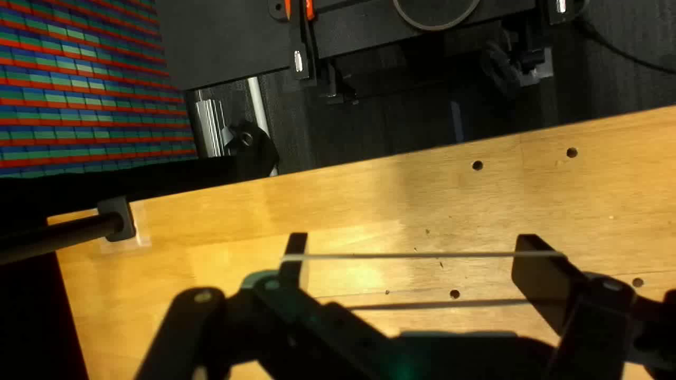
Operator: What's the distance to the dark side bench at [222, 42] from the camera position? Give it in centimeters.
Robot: 41
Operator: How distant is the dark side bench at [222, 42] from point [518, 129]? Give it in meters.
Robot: 0.92
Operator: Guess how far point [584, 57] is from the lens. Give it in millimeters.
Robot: 1023
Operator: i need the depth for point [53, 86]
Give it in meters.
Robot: 0.77
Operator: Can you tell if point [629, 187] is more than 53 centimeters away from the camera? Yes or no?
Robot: No
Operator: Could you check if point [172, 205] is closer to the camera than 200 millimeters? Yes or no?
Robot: No
